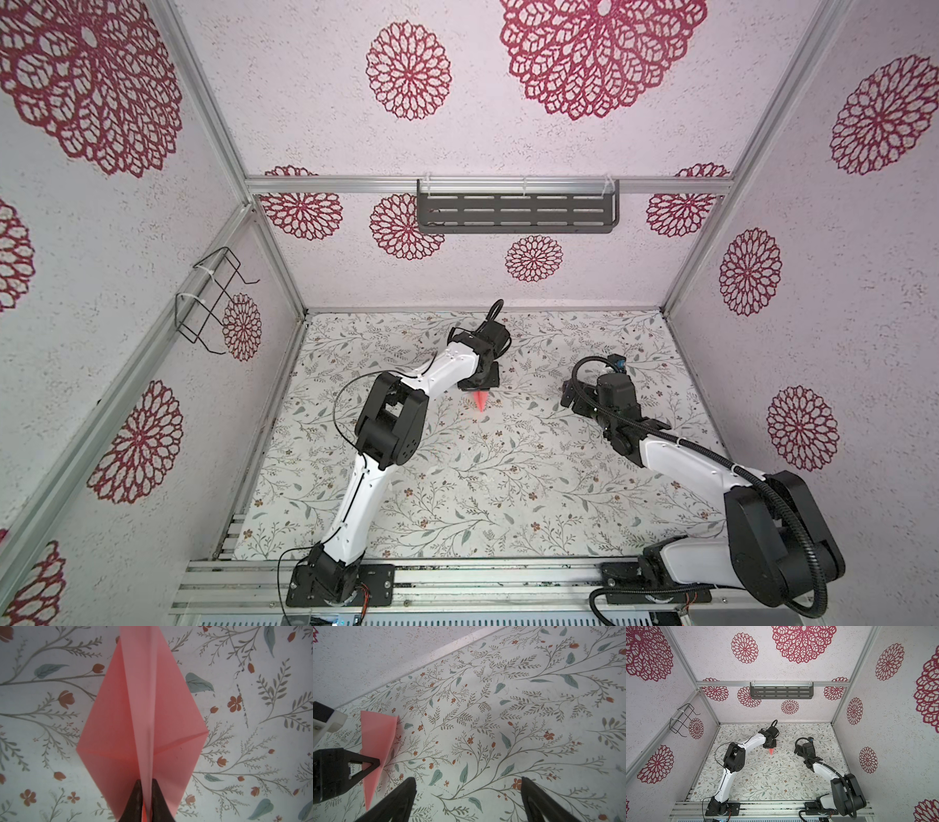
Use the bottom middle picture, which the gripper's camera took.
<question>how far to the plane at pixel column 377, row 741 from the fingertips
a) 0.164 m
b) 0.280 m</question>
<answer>b)</answer>
